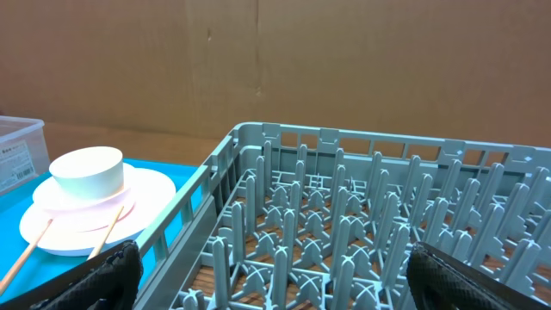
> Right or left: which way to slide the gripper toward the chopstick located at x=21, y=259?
Left.
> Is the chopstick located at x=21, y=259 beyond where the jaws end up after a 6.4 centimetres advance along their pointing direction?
Yes.
